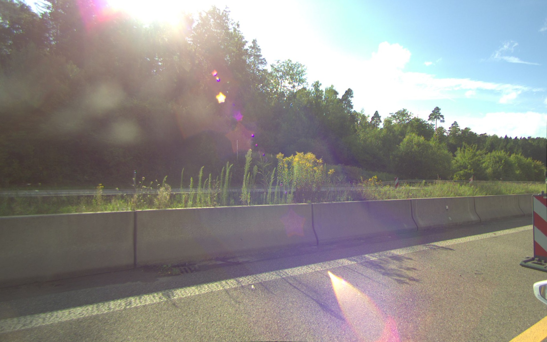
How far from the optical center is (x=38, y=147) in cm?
2140

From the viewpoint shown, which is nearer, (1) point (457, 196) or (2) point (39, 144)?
(1) point (457, 196)

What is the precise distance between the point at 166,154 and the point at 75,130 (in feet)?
23.6

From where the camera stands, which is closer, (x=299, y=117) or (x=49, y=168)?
(x=49, y=168)

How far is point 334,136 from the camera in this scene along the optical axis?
60.0 metres

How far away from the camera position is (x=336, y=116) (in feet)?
191

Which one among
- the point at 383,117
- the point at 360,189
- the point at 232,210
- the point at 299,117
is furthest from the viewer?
the point at 383,117

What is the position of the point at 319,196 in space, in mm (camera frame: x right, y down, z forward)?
(1116, 568, 7164)

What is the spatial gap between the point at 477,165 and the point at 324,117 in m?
30.2

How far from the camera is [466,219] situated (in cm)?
921

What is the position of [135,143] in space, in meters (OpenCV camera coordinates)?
(-12.12, -2.47, 24.22)

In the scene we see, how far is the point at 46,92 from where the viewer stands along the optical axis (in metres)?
21.6

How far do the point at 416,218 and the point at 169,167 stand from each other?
878 inches

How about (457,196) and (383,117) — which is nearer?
(457,196)

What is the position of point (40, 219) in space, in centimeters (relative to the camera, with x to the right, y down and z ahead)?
(-321, 60, 383)

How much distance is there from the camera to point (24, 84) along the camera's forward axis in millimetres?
20802

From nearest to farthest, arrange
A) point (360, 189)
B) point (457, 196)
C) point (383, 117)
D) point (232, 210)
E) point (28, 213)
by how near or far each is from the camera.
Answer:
point (28, 213) → point (232, 210) → point (360, 189) → point (457, 196) → point (383, 117)

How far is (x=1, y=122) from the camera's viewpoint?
19.9 meters

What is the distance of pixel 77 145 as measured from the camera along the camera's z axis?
22.3 metres

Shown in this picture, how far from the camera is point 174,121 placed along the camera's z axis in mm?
26586

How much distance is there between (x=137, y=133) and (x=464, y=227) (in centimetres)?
2530

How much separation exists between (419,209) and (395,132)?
253 feet

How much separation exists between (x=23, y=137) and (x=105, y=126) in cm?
550
